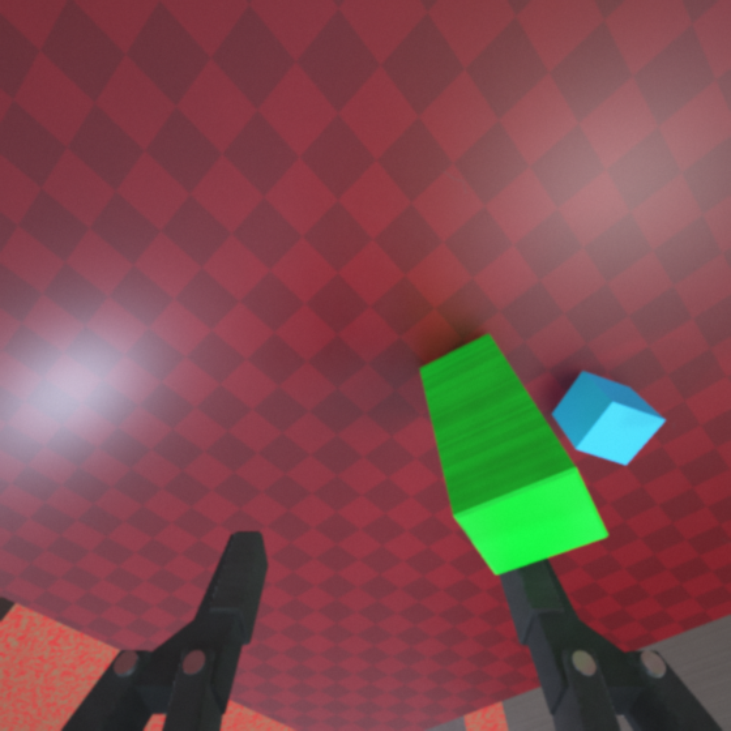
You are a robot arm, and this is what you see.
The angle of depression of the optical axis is 62 deg.
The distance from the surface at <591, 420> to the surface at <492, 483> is 75 mm.
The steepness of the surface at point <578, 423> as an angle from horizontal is 90 deg.
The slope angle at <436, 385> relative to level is 90 deg.
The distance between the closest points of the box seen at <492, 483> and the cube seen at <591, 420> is 24 mm.
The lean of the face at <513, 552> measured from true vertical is 90 deg.
